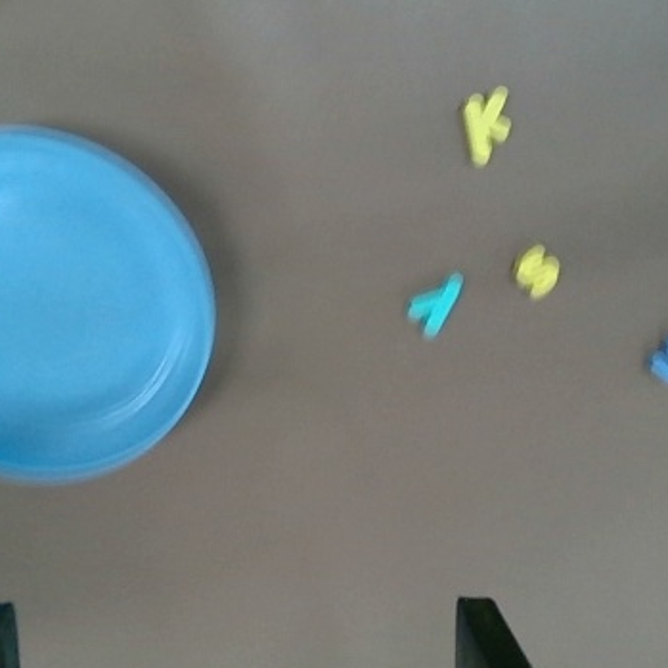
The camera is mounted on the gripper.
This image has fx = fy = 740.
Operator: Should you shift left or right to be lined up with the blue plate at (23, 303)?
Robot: left
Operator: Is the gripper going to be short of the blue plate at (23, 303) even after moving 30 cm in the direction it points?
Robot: Nope.
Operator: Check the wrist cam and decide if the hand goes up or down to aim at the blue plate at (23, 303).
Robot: up
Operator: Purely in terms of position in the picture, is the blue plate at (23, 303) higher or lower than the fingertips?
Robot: Higher.
